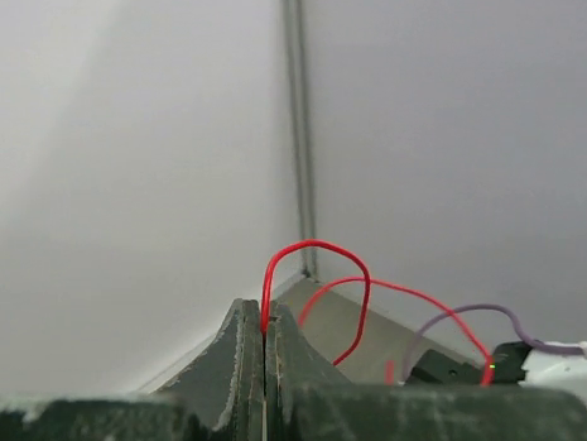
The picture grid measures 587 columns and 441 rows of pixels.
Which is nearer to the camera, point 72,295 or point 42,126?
point 42,126

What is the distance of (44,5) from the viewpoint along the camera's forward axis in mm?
591

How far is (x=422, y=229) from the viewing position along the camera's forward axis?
35.32 inches

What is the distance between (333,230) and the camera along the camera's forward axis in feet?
3.48

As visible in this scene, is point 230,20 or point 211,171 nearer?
point 230,20

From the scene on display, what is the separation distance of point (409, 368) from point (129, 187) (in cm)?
57.0

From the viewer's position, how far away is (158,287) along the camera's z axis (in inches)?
33.60

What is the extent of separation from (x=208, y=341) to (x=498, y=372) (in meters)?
0.62

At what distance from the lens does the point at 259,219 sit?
1.00m

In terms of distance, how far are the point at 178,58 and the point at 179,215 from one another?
25.2cm

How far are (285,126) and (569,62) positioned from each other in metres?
0.50

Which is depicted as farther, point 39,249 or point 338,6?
point 338,6

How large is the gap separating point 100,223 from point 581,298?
73.0cm

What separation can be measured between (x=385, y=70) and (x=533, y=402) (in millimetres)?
830

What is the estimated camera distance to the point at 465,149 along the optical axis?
2.550ft

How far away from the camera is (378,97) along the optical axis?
845 millimetres

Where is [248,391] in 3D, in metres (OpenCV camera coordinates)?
(-0.008, 0.028, 0.080)

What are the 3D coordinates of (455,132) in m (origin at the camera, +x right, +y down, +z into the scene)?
(0.247, -0.134, 0.777)

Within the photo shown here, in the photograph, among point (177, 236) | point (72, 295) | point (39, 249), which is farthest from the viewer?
point (177, 236)

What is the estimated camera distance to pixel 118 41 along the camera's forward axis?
0.67 metres

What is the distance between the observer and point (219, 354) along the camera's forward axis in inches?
3.81

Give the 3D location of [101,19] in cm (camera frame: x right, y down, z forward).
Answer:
(-25.0, -26.1, 64.8)

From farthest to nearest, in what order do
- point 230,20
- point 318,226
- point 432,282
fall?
1. point 318,226
2. point 432,282
3. point 230,20
